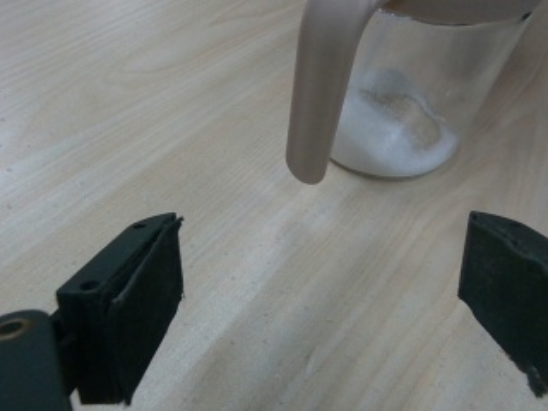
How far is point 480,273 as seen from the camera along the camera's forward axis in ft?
0.270

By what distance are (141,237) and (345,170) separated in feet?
0.380

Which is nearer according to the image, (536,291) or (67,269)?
(536,291)

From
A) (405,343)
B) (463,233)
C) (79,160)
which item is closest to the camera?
(405,343)

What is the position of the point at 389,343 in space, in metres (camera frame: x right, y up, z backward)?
(0.041, -0.049, -0.129)

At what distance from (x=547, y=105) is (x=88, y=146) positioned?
0.252 m

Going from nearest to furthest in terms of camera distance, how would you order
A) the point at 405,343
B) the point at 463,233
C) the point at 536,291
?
the point at 536,291 < the point at 405,343 < the point at 463,233

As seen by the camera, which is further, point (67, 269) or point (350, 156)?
point (350, 156)

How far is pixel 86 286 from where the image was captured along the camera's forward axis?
6.7 cm

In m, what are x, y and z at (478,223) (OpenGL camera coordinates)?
(0.047, -0.004, -0.083)

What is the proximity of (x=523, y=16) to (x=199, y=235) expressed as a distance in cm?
14.0

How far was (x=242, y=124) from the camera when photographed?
0.195 metres

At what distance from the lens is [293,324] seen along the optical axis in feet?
0.437

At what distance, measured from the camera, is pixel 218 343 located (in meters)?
0.130

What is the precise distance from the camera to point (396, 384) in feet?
0.399

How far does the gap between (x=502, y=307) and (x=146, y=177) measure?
14.8 centimetres

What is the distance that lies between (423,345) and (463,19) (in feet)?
0.352

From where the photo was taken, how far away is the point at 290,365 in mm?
125

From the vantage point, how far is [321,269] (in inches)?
5.76

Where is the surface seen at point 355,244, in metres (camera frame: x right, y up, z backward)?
(0.034, -0.016, -0.153)

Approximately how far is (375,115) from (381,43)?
3.0cm

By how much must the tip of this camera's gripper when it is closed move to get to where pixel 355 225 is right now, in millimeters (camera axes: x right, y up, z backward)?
(20, -1, -46)

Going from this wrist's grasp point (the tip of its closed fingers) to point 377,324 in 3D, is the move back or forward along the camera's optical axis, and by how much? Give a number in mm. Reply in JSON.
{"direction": "forward", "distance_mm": 20}

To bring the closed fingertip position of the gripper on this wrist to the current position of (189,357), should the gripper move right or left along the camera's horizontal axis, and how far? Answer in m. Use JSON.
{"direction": "left", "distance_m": 0.044}

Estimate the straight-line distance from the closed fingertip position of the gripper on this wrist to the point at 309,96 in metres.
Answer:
0.041

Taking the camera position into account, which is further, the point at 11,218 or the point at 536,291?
the point at 11,218

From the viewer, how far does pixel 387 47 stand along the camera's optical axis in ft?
0.412
